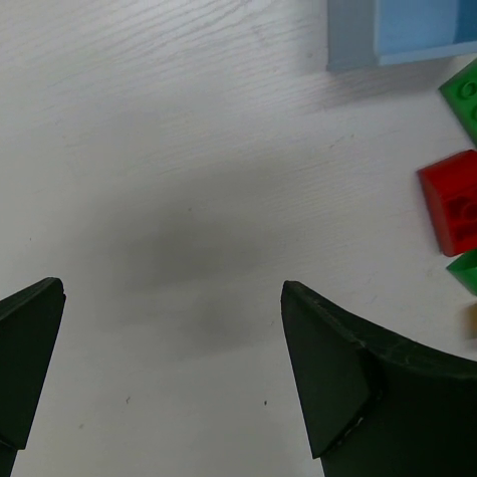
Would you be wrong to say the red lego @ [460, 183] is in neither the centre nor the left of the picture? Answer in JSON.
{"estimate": "no"}
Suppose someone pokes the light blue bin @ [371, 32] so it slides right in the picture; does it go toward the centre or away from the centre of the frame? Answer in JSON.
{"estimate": "away from the centre"}
